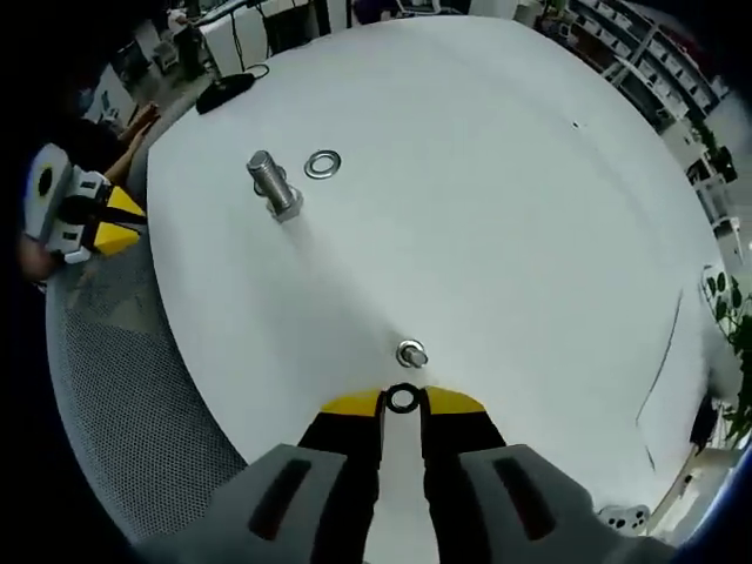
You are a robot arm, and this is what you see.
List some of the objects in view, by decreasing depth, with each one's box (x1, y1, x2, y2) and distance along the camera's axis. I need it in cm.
1. silver metal bolt: [247, 150, 302, 222], 18.7 cm
2. silver metal bolt: [396, 340, 429, 369], 17.8 cm

